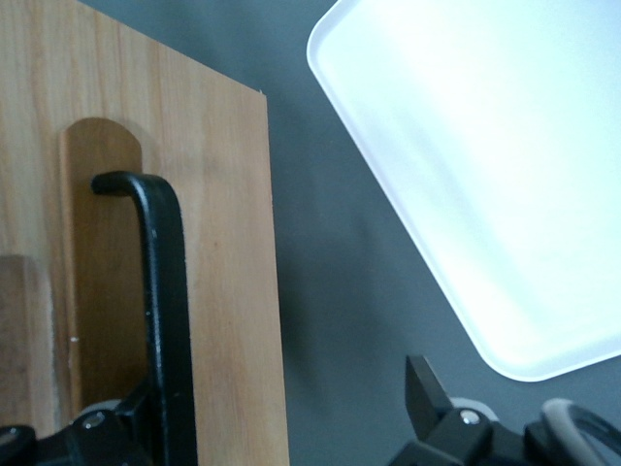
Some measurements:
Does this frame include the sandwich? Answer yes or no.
No.
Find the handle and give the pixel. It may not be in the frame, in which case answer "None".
[165, 292]
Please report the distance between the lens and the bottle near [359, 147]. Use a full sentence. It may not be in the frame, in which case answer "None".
None
